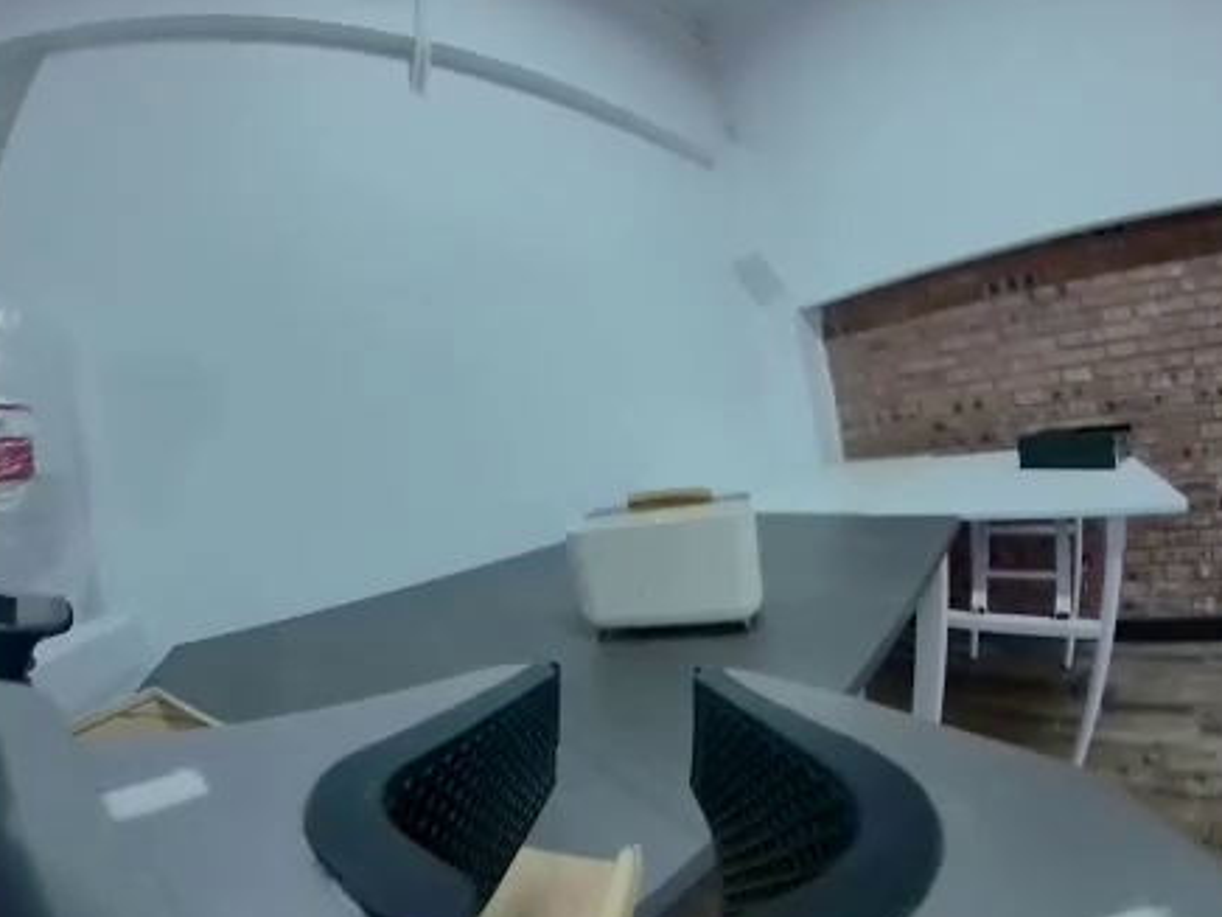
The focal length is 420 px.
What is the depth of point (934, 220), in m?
1.139
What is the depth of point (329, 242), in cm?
69.6
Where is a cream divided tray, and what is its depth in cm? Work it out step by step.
Location: (668, 565)
Endpoints: (574, 565), (758, 554)
Apparent span = sqrt((758 - 574)^2 + (565 - 554)^2) = 184 px
Physical span ≈ 18.9 cm
Depth = focal length * physical span / apparent span = 420 * 18.9 / 184 = 43.1 cm
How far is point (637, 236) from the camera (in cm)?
125.4
